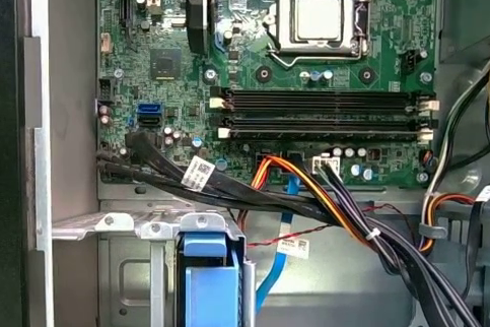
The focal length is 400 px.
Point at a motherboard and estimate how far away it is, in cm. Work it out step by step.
Location: (240, 63)
Endpoints: (99, 75), (433, 75)
Size in pixels = 433 - 99 = 334 px
Actual size ~ 24.1 cm
Depth = focal length * actual size / size in pixels = 400 * 24.1 / 334 = 28.9 cm
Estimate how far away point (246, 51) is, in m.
0.288
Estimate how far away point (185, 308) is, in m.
0.160
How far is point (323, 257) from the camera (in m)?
0.318
